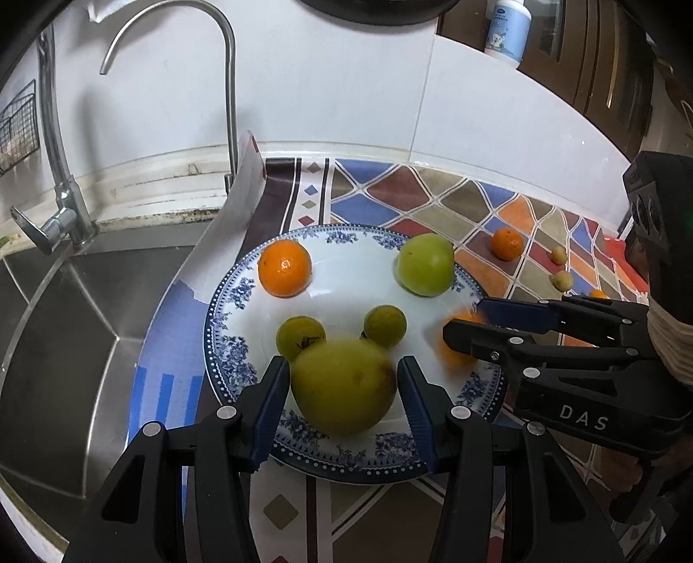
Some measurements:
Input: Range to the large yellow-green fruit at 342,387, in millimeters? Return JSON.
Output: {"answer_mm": 103}
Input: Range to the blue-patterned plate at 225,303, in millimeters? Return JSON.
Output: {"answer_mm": 174}
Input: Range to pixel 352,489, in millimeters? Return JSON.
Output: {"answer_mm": 113}
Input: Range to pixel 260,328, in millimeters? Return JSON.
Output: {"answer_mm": 171}
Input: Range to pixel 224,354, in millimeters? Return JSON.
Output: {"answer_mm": 147}
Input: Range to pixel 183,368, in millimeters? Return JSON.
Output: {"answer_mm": 158}
